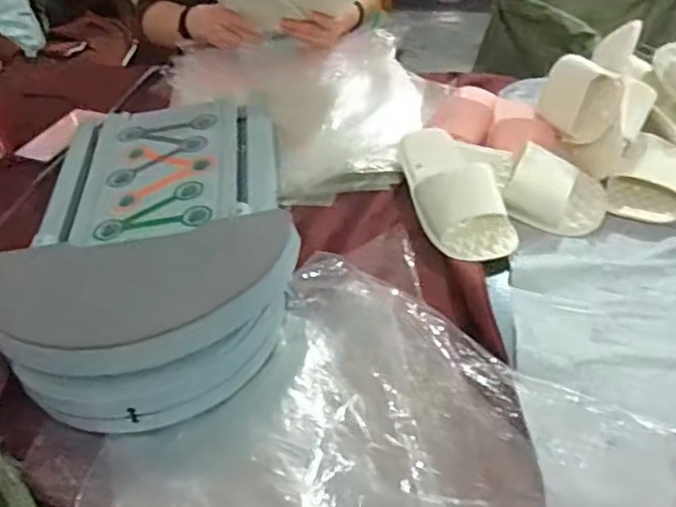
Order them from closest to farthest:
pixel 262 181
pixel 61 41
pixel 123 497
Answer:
pixel 123 497 < pixel 262 181 < pixel 61 41

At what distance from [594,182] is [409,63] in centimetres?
151.9

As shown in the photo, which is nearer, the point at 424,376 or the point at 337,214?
the point at 424,376

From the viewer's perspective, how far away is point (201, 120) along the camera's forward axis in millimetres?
884

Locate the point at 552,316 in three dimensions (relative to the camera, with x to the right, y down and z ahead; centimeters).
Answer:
(22.6, 6.7, 66.8)

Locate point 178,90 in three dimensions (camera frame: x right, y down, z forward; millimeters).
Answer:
(-260, -266, 1015)

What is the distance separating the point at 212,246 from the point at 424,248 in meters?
0.25

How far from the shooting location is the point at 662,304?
67.1 cm

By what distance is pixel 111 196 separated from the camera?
78.9 cm

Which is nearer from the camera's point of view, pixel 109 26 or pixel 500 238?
pixel 500 238

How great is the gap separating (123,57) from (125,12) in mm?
268

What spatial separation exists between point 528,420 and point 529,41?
103.2cm

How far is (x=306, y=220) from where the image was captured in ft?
2.68

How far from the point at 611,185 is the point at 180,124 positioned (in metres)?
0.58

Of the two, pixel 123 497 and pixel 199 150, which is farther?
pixel 199 150

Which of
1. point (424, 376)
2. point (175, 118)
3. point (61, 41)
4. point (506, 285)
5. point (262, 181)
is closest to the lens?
point (424, 376)

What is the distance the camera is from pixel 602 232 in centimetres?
75.1

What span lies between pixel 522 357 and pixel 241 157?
1.386ft

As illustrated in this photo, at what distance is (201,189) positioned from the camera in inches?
30.35

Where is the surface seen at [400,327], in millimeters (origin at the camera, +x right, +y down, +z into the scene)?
(63, 74, 630)

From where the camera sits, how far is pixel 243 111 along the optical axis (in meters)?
0.89

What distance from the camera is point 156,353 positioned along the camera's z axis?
57.6cm

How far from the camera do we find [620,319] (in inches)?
26.11
